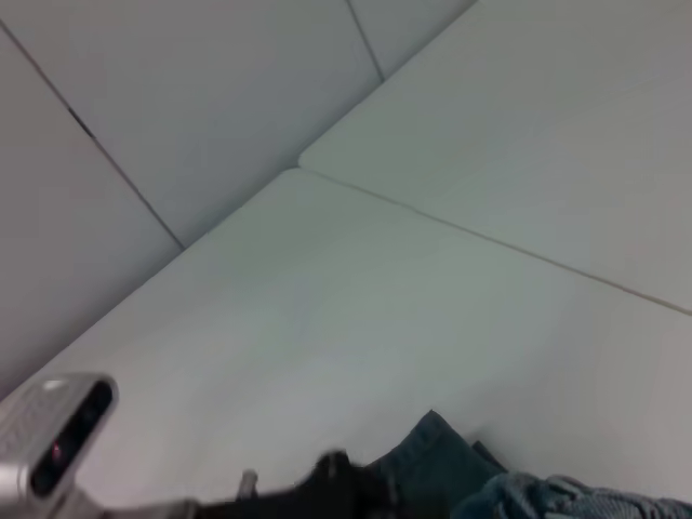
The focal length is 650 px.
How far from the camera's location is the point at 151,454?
0.62 meters

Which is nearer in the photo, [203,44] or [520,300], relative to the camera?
[520,300]

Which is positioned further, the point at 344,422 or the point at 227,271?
the point at 227,271

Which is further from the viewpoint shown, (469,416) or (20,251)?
(20,251)

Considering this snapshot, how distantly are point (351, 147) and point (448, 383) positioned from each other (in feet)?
1.46

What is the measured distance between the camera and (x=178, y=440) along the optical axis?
2.042 ft

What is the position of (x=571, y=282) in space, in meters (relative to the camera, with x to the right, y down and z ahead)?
(0.184, 0.018, 0.556)

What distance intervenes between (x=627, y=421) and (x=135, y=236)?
632 millimetres

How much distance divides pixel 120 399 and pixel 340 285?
10.45 inches

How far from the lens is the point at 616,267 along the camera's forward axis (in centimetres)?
54.7

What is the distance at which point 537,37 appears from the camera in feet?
2.90

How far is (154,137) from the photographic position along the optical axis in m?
0.82

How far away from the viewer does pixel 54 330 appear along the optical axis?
2.721 feet

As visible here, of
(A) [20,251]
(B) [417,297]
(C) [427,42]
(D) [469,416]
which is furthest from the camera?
(C) [427,42]

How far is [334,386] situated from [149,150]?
0.42 metres

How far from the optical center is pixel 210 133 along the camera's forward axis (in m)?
0.86

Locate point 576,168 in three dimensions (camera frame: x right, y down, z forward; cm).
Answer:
(22.4, -9.3, 65.8)

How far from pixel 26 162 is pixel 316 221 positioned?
0.33m

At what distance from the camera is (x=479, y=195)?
2.276 ft

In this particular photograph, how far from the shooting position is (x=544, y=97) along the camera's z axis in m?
0.77

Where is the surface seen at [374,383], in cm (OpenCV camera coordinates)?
(1.9, 10.6, 56.9)

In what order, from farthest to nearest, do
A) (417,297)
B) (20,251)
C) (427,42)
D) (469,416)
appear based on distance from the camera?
1. (427,42)
2. (20,251)
3. (417,297)
4. (469,416)
